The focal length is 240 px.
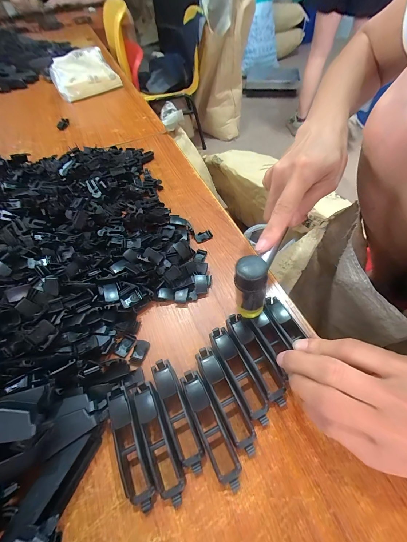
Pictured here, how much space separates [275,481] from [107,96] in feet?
2.454

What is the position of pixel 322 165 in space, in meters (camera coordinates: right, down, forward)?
(0.102, -0.090, 0.209)

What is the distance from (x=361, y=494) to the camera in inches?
6.14

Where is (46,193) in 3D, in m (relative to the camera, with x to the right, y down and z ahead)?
(-0.185, -0.091, 0.288)

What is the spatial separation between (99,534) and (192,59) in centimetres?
178.2

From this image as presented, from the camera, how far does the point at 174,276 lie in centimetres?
24.9

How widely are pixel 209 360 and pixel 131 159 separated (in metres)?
0.313

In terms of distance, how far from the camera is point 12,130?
18.95 inches

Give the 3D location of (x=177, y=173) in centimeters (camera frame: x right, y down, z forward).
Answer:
(-3.9, -14.7, 37.0)

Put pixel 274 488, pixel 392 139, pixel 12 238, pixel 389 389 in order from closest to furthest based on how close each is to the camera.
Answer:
pixel 389 389
pixel 274 488
pixel 392 139
pixel 12 238

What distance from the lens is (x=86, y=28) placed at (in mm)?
1043

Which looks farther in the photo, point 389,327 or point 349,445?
point 389,327

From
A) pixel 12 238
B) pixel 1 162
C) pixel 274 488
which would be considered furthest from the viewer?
pixel 1 162

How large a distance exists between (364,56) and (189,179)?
0.820ft

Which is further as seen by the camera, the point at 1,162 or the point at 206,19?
the point at 206,19

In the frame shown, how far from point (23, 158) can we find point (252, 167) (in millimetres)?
722

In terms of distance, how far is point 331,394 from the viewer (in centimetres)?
14.3

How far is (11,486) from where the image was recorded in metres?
0.151

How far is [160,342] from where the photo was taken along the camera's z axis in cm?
22.2

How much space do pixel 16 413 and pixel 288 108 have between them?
2.159 metres

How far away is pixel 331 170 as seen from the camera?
0.214 m

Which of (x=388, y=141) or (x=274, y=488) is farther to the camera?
(x=388, y=141)

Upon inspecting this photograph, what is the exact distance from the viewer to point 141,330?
228 millimetres
